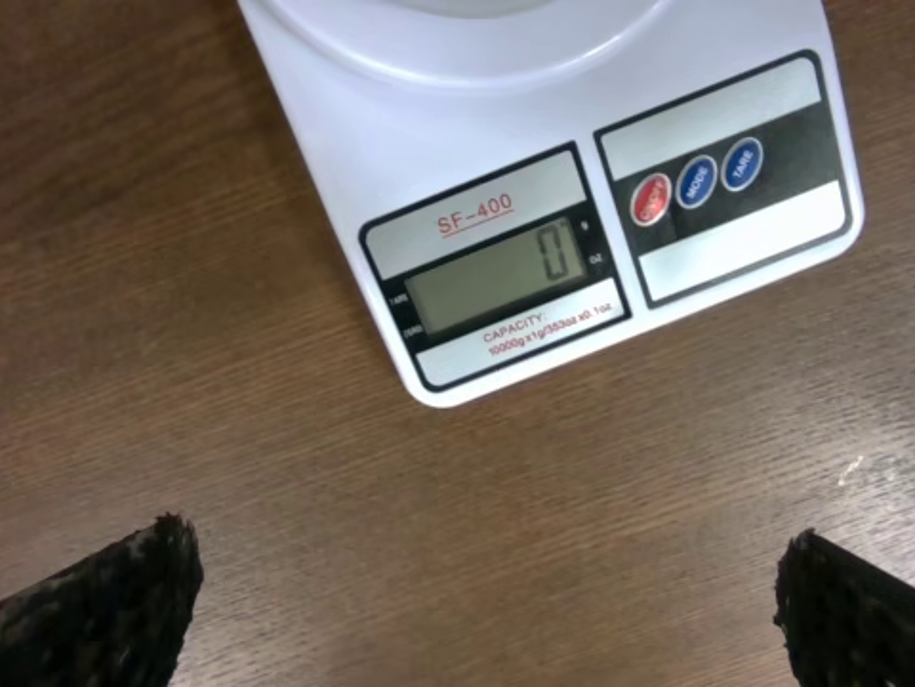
tool tip to the scale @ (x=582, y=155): 12.4 centimetres.
